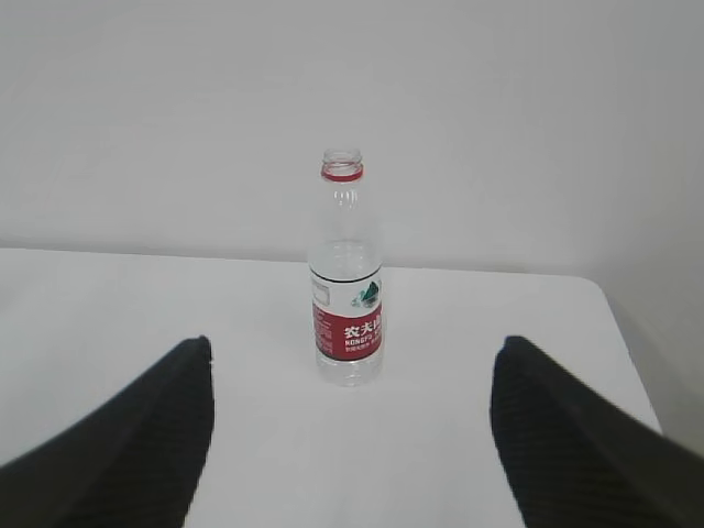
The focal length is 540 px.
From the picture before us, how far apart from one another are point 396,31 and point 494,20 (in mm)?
91

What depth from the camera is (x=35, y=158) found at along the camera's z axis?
0.662 m

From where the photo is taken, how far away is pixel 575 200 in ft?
1.961

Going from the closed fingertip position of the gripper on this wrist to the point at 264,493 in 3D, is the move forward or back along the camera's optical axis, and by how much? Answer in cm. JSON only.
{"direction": "forward", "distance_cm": 29.1}

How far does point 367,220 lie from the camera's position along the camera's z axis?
2.130ft

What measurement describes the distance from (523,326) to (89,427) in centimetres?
53.7

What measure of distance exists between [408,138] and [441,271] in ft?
0.561

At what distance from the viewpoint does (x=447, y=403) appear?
1.582ft

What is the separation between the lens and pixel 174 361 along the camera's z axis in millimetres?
103

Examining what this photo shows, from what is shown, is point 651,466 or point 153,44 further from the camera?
point 153,44

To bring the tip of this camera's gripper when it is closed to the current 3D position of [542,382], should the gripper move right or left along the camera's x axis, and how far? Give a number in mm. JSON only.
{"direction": "right", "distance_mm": 34}

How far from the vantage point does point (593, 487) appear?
7.7 centimetres

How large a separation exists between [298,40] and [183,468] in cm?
50.2

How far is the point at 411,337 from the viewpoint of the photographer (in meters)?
0.556

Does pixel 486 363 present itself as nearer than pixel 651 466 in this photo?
No

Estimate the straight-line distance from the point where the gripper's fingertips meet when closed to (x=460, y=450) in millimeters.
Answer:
359

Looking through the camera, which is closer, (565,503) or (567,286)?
(565,503)

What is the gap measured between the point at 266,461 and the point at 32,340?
0.987ft

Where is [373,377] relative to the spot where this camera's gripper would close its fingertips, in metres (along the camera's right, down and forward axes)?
(0.019, 0.101, 0.387)

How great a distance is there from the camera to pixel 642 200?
0.587m

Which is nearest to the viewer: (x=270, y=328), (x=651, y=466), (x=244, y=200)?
(x=651, y=466)

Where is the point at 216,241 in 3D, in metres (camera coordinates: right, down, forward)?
(-0.179, -0.003, 0.698)

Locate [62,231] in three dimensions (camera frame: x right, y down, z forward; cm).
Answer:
(-38.9, -1.6, 72.3)

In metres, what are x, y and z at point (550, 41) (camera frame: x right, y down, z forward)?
(0.184, -0.190, 0.509)

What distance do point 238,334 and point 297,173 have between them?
19.5cm

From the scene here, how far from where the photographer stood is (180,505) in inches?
3.96

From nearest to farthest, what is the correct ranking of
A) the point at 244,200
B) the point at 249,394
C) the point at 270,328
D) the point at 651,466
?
the point at 651,466 → the point at 249,394 → the point at 270,328 → the point at 244,200
